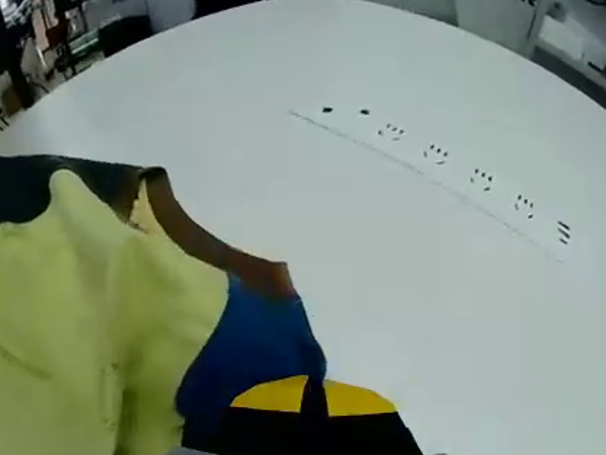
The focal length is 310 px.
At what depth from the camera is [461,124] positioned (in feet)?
0.859

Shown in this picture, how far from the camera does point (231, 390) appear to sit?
11.0 centimetres

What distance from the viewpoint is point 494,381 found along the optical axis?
0.398ft

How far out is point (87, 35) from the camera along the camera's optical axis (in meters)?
2.508

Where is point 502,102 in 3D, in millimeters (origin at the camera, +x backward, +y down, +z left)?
(-308, -163, -253)

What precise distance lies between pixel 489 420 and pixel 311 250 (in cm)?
13.5

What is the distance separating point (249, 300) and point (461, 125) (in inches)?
10.03

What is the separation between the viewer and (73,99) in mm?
327

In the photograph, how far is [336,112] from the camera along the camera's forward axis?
0.261 metres

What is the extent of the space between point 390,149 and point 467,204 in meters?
0.074

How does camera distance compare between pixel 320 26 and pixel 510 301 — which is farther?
pixel 320 26

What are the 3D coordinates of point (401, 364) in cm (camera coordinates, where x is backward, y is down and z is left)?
(-13.1, 6.5, -4.7)

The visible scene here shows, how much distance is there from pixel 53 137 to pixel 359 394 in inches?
15.78

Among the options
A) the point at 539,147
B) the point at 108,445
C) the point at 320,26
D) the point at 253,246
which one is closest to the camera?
the point at 108,445

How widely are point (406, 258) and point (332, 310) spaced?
5.4 centimetres

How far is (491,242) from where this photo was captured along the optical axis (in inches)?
6.91

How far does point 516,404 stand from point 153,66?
20.76 inches

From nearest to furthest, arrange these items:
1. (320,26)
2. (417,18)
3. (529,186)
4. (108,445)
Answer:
(108,445) < (529,186) < (320,26) < (417,18)

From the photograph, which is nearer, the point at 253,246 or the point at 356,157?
the point at 253,246

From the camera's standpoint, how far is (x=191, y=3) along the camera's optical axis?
1402mm

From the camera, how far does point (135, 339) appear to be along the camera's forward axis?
119 millimetres

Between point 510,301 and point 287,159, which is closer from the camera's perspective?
point 510,301

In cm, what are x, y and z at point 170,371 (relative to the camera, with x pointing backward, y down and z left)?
(-11.5, 6.3, 5.8)
